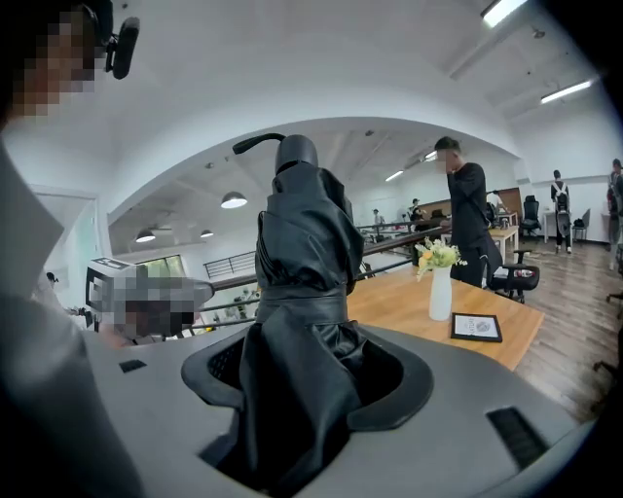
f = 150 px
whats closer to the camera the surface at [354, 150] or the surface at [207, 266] The surface at [354, 150], by the look of it.
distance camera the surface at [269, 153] 3.66 m or so.
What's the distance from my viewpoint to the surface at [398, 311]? It's 0.64 m away.
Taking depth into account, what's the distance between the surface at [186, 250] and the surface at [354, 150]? About 8.09 m.
